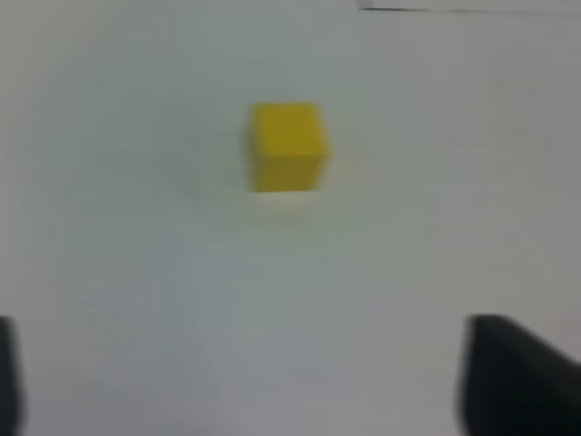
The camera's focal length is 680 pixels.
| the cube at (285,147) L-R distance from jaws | 29 mm to the right |
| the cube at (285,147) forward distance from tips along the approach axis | 243 mm |
